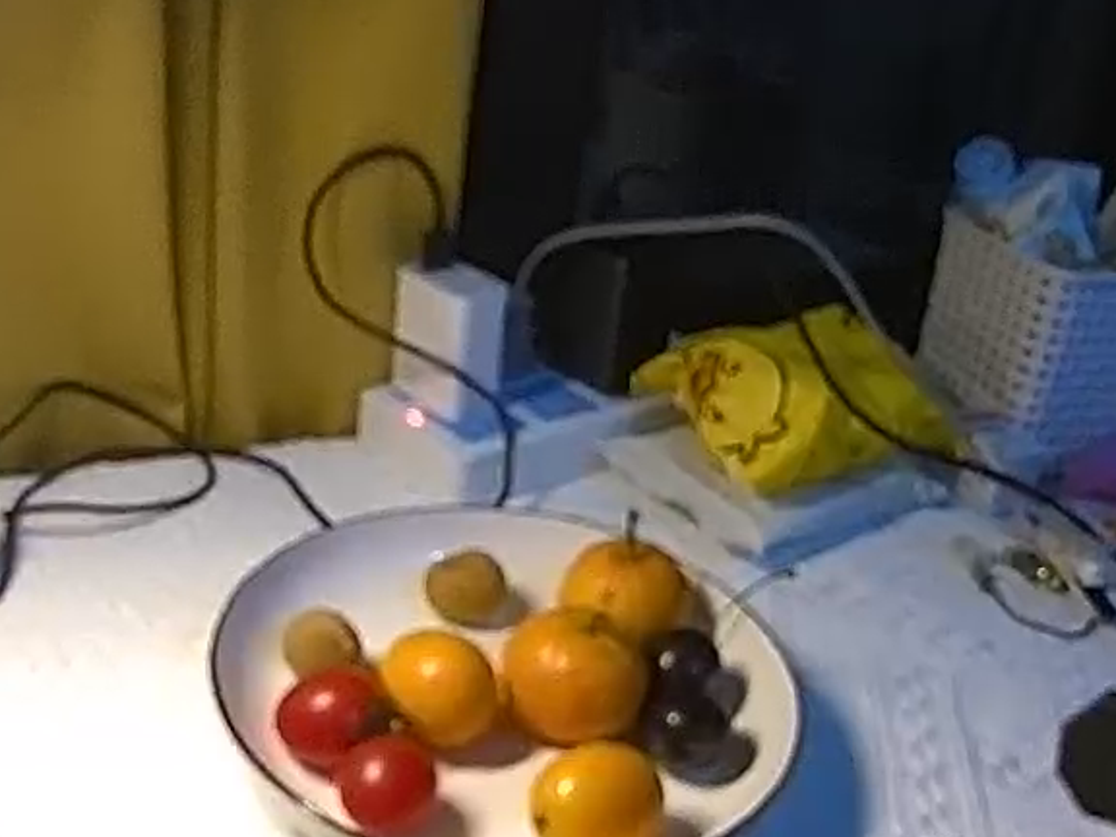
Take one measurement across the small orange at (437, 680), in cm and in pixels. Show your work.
True size ≈ 3.7 cm
Endpoints: (398, 641), (488, 731)
Apparent size = √((488 - 398)² + (731 - 641)²) = 127 px
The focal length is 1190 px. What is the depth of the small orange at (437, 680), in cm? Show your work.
Depth = focal length · true size / apparent size = 1190 · 3.7 / 127 = 34.7 cm
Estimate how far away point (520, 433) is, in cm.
49.0
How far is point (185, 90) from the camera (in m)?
0.414
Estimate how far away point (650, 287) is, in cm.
50.3
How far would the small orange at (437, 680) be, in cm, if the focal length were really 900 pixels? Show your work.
Depth = focal length · true size / apparent size = 900 · 3.7 / 127 = 26.2 cm
